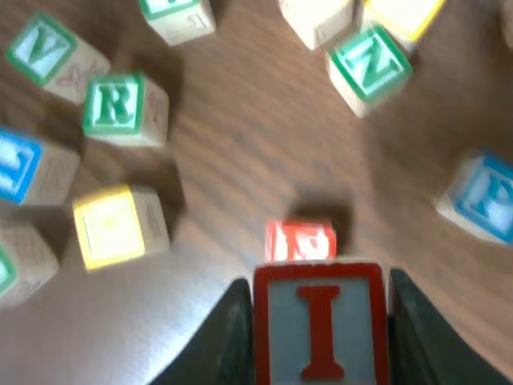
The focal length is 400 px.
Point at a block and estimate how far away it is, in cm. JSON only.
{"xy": [319, 303], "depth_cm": 8.4}
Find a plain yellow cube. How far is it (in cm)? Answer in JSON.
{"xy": [403, 1], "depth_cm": 19.0}
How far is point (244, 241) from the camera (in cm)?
21.1
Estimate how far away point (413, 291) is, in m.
0.08
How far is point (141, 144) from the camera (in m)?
0.22
